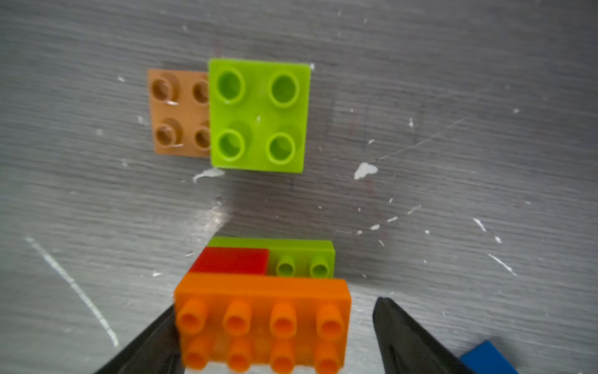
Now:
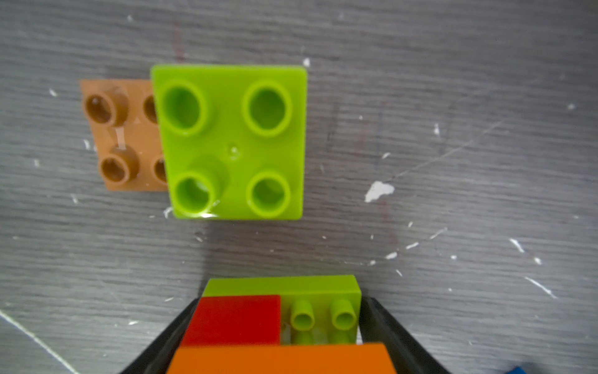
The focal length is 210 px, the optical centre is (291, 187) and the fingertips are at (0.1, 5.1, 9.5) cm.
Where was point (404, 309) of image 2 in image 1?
[385, 277]
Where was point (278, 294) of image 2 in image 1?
[267, 248]
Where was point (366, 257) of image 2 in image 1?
[354, 227]
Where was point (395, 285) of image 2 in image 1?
[378, 254]
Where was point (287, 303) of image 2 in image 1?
[274, 256]
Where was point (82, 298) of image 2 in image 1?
[118, 248]
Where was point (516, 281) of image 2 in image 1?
[480, 257]
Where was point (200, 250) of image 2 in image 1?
[219, 212]
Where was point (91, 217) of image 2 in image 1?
[135, 179]
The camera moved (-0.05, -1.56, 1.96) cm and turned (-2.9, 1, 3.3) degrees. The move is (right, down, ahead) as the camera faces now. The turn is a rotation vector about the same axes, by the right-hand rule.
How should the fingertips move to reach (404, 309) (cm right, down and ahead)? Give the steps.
In image 1: (385, 277)
Lens distortion: small
Corrected for the turn = (385, 277) rotated by (2.9, -1, -3.3) degrees = (383, 259)
Parallax in y = 259 − 309 = -50 px
Pixels from centre = 259 − 187 = 72 px
Depth = (focal length × move down − pixels from centre × move ahead) ÷ parallax = (210 × (-1.56) − 72 × 1.96) ÷ (-50) = (-327.6 − 141.12) ÷ (-50) = -468.72 ÷ (-50) = 9.4 cm
Right of the camera ≈ 5.1 cm
Down from the camera ≈ 5.1 cm
From the fingertips = (right, down, depth) − fingertips = (5.1, 5.1, 9.4) − (0.1, 5.1, 9.5) = (5.0, 0.0, -0.1) cm
If I closed now, would that point be between the fingertips? no
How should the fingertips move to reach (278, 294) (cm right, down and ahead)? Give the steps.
In image 1: (267, 248)
Lens distortion: small
Corrected for the turn = (267, 248) rotated by (2.9, -1, -3.3) degrees = (267, 238)
Parallax in y = 238 − 294 = -56 px
Pixels from centre = 238 − 187 = 51 px
Depth = (focal length × move down − pixels from centre × move ahead) ÷ parallax = (210 × (-1.56) − 51 × 1.96) ÷ (-56) = (-327.6 − 99.96) ÷ (-56) = -427.56 ÷ (-56) = 7.6 cm
Right of the camera ≈ -0.5 cm
Down from the camera ≈ 3.6 cm
From the fingertips = (right, down, depth) − fingertips = (-0.5, 3.6, 7.6) − (0.1, 5.1, 9.5) = (-0.6, -1.5, -1.9) cm
If I closed now, would that point be between the fingertips? no
